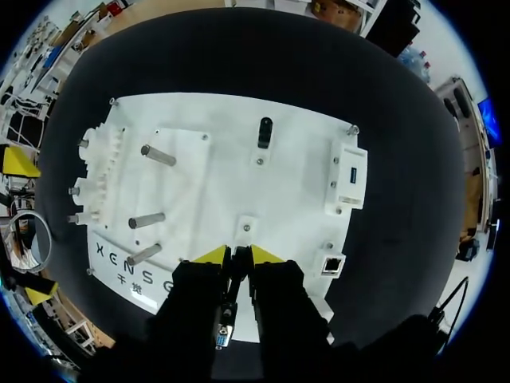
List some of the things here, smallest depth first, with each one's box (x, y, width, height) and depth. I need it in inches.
- black plastic part: [257, 117, 16, 32], 3.6 in
- metal peg: [128, 212, 38, 17], 3.7 in
- metal peg: [141, 144, 35, 23], 3.8 in
- metal peg: [127, 243, 35, 23], 4.4 in
- metal peg: [347, 124, 12, 12], 4.9 in

